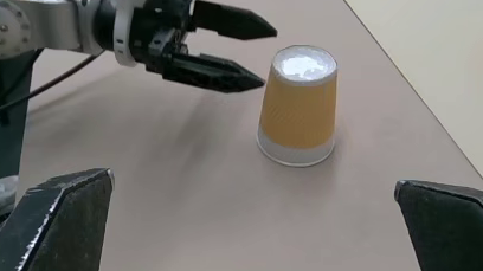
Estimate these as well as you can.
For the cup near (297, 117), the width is 0.058 m.
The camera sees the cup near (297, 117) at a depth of 0.371 m.
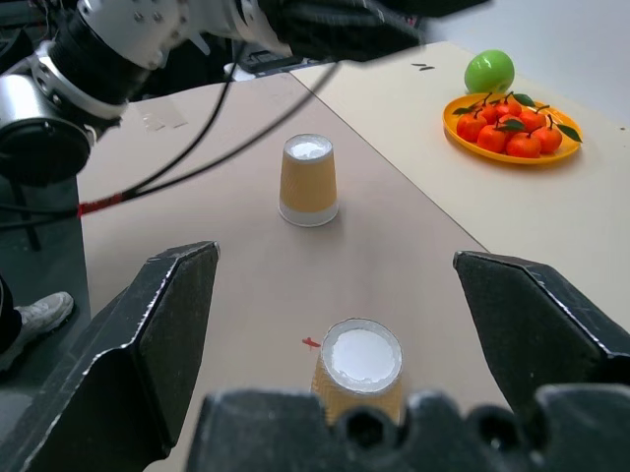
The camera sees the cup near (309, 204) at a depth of 0.417 m.
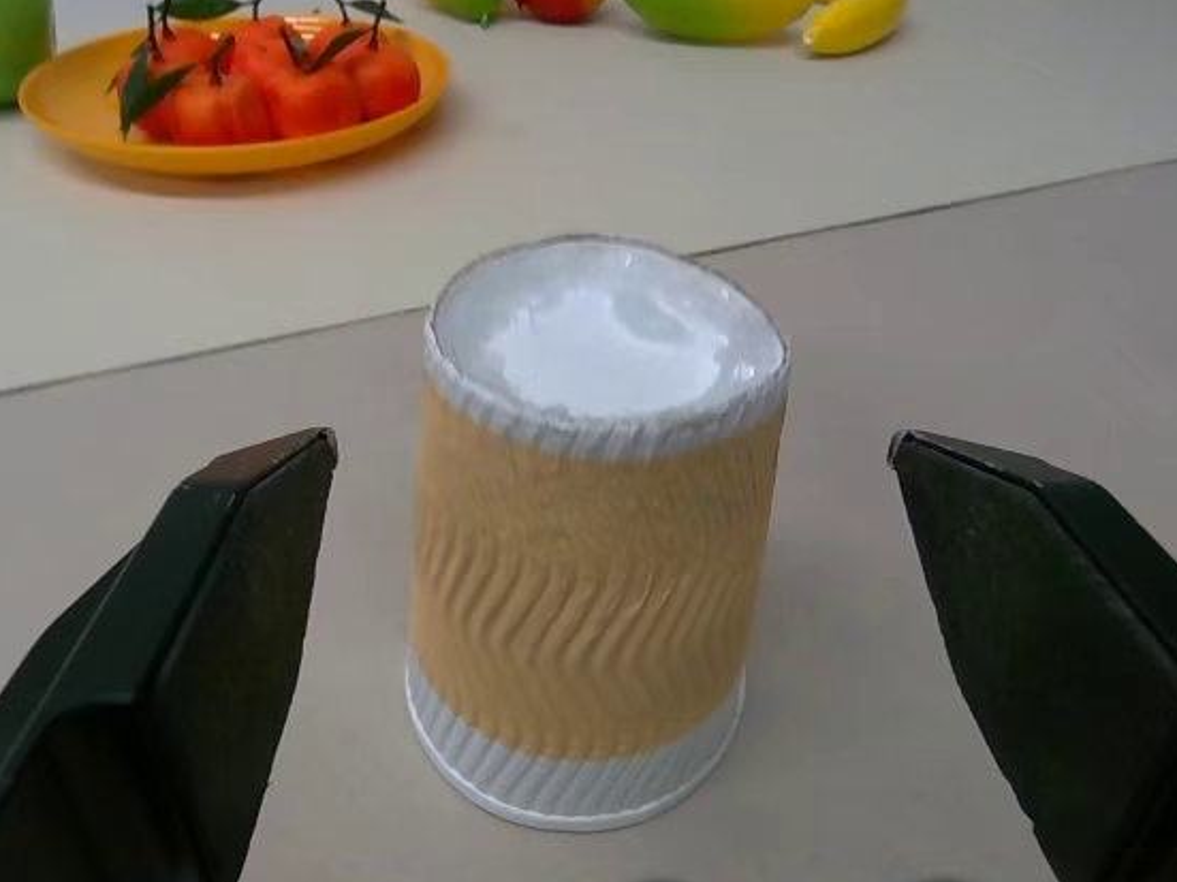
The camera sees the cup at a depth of 0.109 m.
